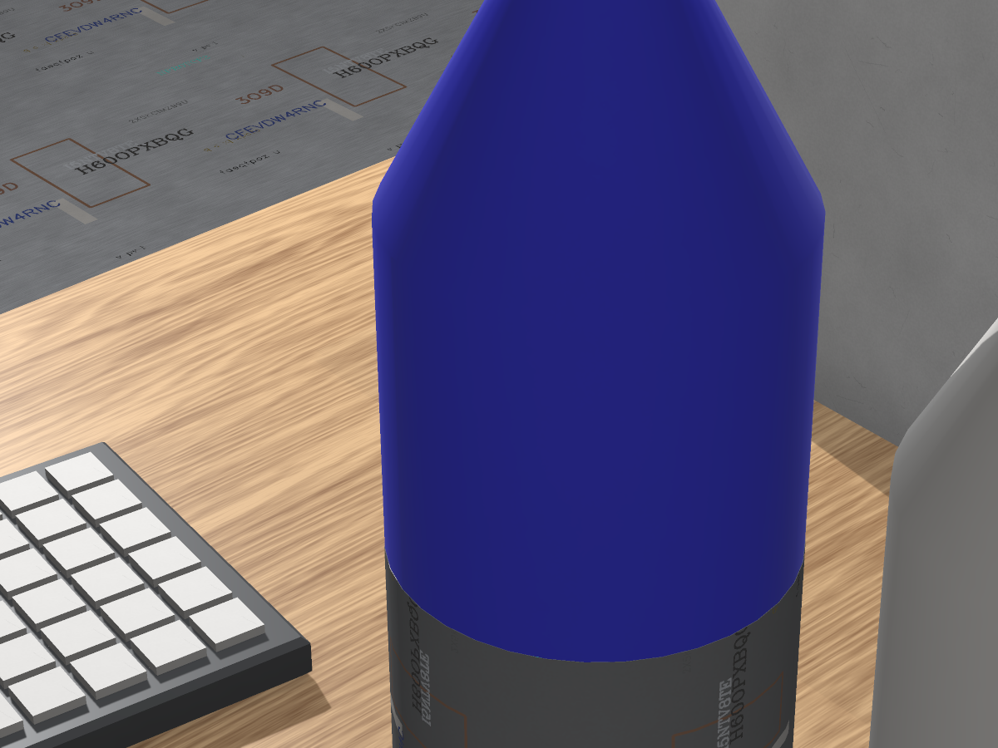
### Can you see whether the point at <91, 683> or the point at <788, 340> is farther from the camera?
point at <91, 683>

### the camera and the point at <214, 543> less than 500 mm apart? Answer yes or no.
no

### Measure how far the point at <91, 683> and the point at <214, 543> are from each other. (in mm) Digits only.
96

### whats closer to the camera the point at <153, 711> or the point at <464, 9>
point at <153, 711>

